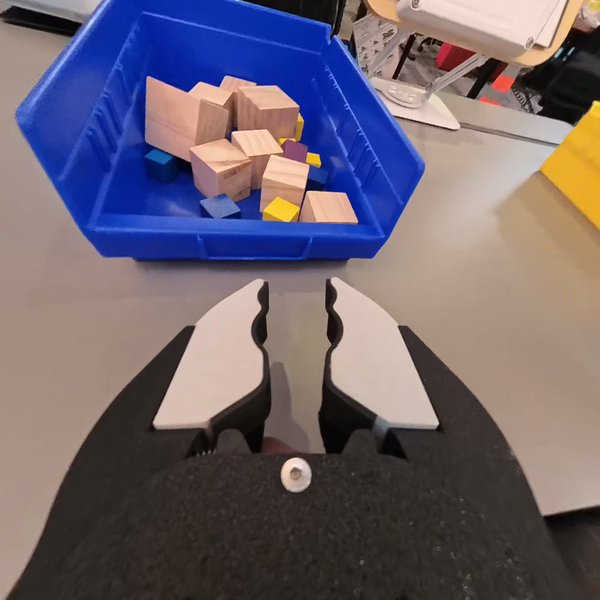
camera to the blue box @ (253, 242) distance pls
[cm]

About 18 centimeters from the camera.

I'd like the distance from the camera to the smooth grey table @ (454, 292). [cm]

About 25 centimeters from the camera.

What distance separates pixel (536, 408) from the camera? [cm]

I'd estimate 20 centimeters.

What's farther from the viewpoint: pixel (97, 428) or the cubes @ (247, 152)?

The cubes @ (247, 152) is deeper.

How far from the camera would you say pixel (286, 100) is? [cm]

Looks like 28 centimeters.

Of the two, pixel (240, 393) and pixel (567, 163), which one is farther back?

Pixel (567, 163), I'd say.

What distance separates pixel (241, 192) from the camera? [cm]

Maybe 25 centimeters.

